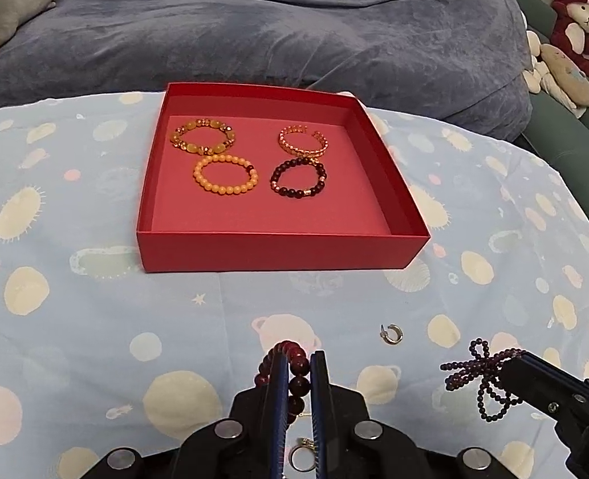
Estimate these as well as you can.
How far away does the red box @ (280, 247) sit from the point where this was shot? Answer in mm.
The depth is 267 millimetres.

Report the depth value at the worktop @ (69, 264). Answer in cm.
Roughly 25.1 centimetres from the viewpoint.

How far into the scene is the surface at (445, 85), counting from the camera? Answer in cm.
Roughly 94.7 centimetres from the viewpoint.

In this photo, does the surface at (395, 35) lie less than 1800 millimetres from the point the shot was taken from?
Yes

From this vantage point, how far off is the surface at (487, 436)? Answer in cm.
Depth: 23.1 centimetres.

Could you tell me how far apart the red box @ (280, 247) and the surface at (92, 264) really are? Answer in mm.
My estimate is 158 millimetres.

